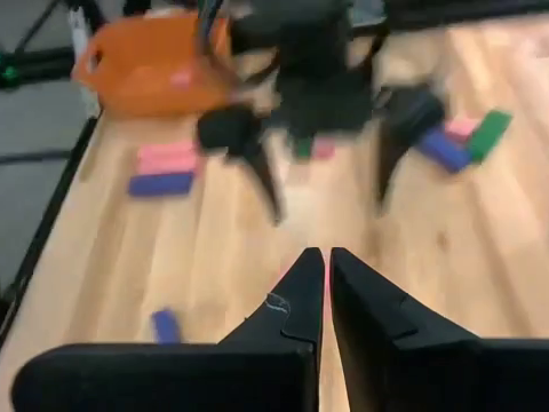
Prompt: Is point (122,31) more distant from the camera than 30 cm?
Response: yes

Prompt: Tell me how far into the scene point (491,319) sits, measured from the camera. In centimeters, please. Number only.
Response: 30.8

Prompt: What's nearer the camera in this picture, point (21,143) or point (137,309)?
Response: point (137,309)

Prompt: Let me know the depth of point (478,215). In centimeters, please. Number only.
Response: 36.4

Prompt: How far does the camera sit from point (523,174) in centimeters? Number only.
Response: 38.1

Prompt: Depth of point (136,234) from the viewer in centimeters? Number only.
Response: 43.5

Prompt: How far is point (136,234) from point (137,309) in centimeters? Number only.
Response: 9.2

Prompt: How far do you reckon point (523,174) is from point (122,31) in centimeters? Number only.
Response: 58.0

